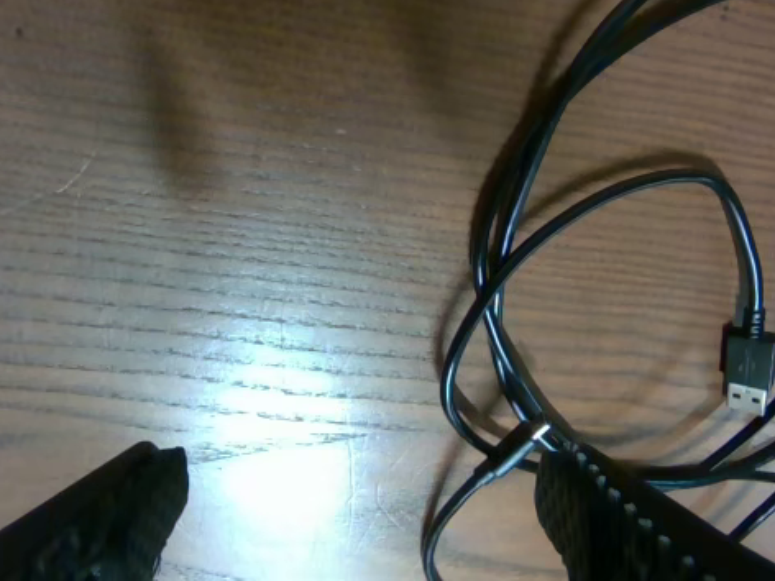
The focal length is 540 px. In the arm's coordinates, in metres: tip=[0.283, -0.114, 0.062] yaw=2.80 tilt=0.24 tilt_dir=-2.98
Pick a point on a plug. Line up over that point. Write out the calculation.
Plug: pixel (749, 348)
Going straight down, the gripper lands at: (311, 316)
Offset right in the picture ≈ 0.157 m
Offset up in the picture ≈ -0.021 m
Picture right, in the arm's axes = (cos(yaw), sin(yaw)) = (cos(2.80), sin(2.80)) = (-0.942, 0.335)
Picture up, in the arm's axes = (-sin(yaw), cos(yaw)) = (-0.335, -0.942)
Move = offset right × picture right + offset up × picture up = 0.157 × (-0.942, 0.335) + (-0.021) × (-0.335, -0.942) = (-0.141, 0.072) m
Goal = tip + move = (0.283, -0.114) + (-0.141, 0.072) = (0.142, -0.042) m
Length of the move = √((-0.141)² + 0.072²) = 0.158 m
Already lined up (within 0.02 m)? 0.158 ≥ 0.02, so no
